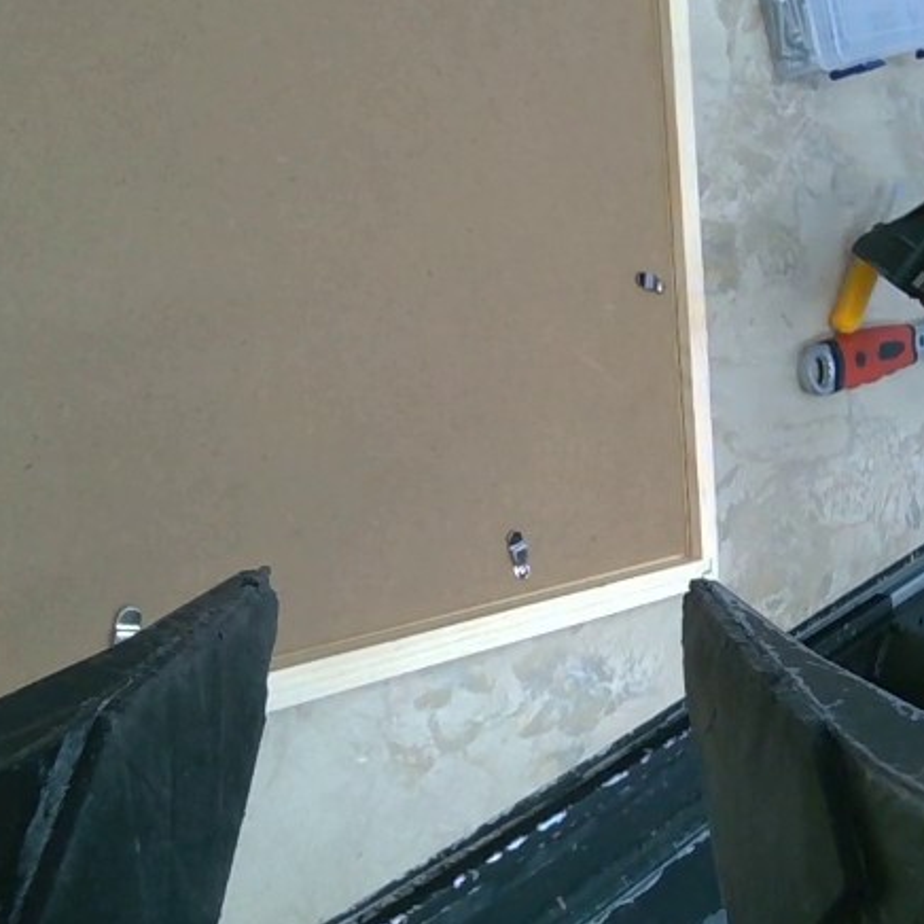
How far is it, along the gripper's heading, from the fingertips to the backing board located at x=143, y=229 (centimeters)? 18.5 centimeters.
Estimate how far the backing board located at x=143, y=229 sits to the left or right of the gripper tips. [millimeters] 126 millimeters to the left.
